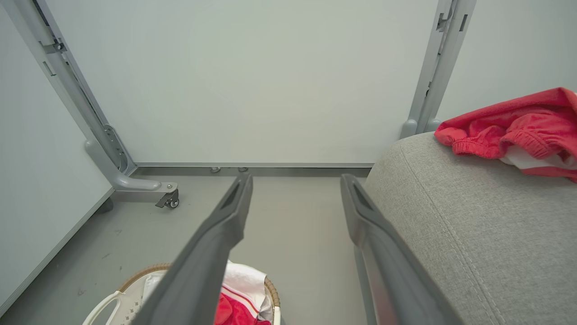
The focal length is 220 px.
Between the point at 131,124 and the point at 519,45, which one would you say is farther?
the point at 131,124

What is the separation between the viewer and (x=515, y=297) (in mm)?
174

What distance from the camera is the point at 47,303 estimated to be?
20.00 inches

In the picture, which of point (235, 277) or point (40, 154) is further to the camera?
point (40, 154)

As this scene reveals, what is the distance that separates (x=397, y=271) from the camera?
0.061 m

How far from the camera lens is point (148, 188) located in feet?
2.330

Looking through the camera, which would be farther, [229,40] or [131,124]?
[131,124]

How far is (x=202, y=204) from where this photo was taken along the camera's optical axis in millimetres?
748

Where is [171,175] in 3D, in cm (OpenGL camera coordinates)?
(-46.3, -5.6, -88.3)

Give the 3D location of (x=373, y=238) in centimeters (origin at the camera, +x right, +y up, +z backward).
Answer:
(2.8, -2.5, -7.3)

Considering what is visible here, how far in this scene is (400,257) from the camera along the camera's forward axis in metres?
0.064

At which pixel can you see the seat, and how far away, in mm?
(473, 216), 239 mm

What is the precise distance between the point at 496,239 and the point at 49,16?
1.004 metres

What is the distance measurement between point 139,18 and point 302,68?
0.430 meters

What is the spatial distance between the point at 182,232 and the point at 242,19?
60.7 cm

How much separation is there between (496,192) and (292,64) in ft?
1.633

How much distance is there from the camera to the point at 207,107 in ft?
2.207

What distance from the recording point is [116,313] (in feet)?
1.211
